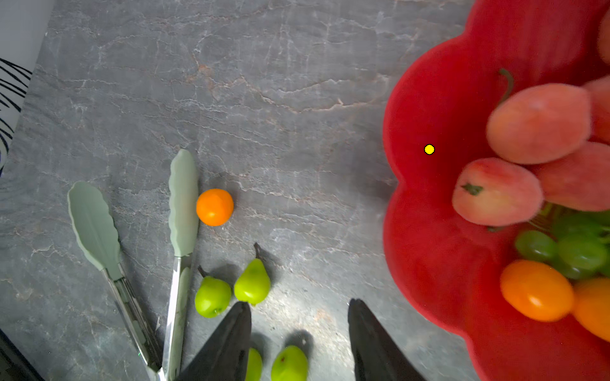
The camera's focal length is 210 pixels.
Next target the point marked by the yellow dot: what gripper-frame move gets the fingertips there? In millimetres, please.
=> 90 millimeters right / 45 millimeters up / 84 millimeters forward
